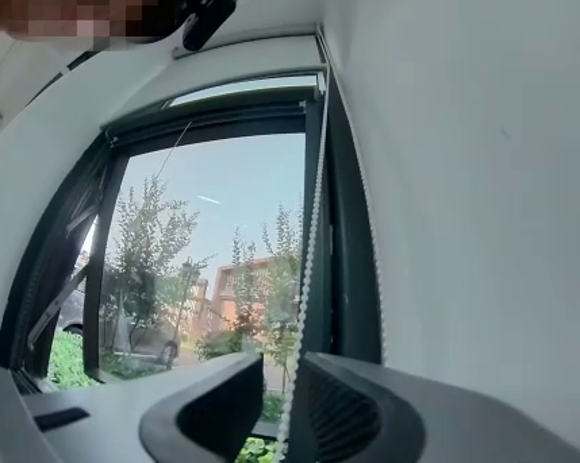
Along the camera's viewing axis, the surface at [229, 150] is 20.9 in out.
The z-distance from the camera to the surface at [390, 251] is 6.7 in.
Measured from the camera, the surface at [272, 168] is 19.7 in away.
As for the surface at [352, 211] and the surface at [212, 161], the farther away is the surface at [212, 161].
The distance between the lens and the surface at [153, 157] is 22.1 in.
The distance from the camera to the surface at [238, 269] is 17.4 in.
